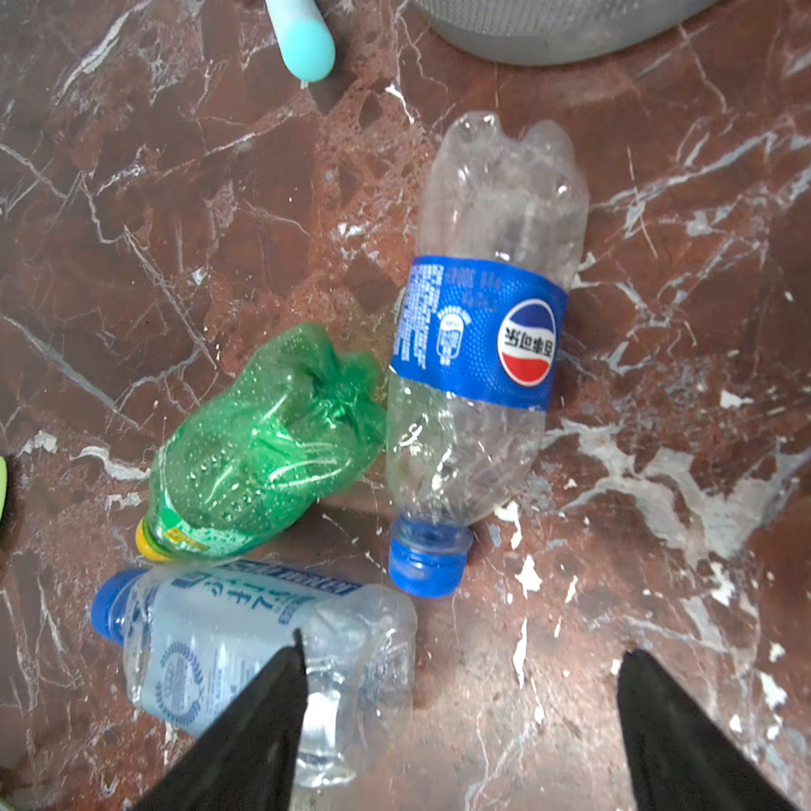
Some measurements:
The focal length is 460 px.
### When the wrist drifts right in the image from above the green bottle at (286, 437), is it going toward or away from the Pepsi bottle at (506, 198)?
toward

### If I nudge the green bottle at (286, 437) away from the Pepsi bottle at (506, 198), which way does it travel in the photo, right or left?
left

